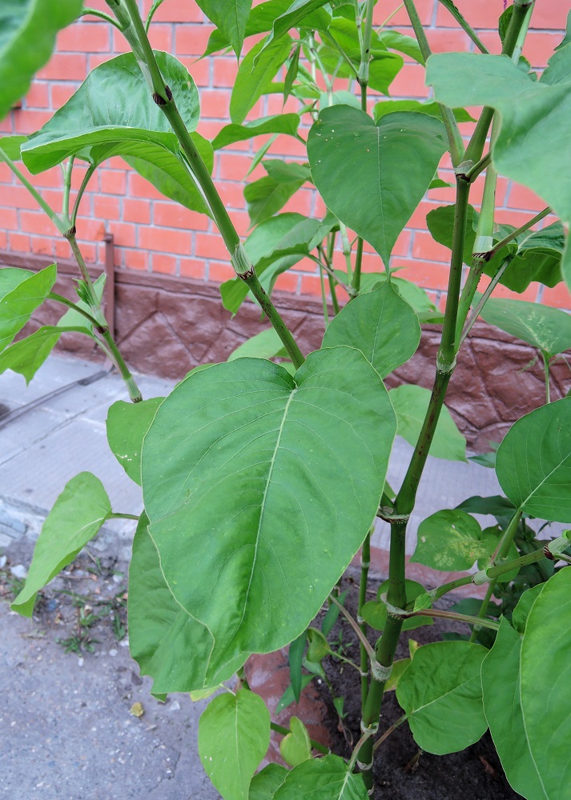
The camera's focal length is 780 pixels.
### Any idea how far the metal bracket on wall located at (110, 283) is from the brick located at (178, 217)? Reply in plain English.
They're about 0.44 meters apart.

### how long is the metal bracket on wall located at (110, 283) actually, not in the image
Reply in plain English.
0.44 meters.

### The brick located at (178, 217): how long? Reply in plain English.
My estimate is 0.23 meters.

